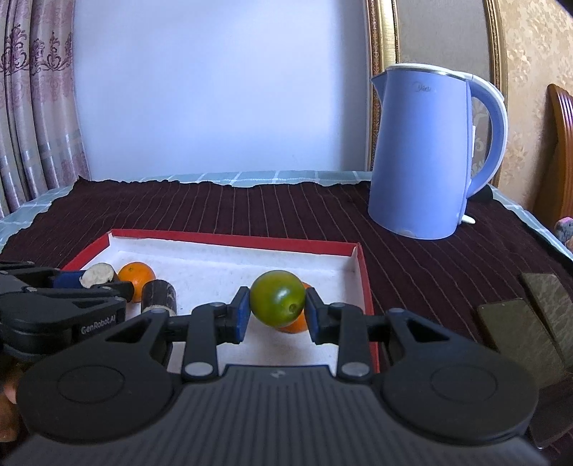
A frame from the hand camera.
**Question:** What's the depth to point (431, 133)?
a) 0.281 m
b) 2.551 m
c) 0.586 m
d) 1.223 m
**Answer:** a

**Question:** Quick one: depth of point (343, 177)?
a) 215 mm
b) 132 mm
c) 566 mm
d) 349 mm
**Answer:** c

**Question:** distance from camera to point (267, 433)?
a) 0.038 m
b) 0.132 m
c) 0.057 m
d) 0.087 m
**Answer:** a

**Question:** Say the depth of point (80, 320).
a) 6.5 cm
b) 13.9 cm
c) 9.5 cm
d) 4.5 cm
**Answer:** c

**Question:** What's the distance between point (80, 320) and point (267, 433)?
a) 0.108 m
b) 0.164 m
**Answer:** a

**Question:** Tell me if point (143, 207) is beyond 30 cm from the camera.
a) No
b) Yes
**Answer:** b

